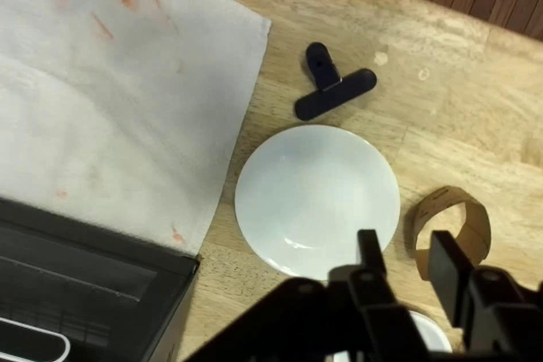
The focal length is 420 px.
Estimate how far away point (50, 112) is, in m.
0.42
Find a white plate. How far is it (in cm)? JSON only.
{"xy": [317, 193], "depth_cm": 44.1}
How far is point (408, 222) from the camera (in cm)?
46.2
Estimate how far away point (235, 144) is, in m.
0.43
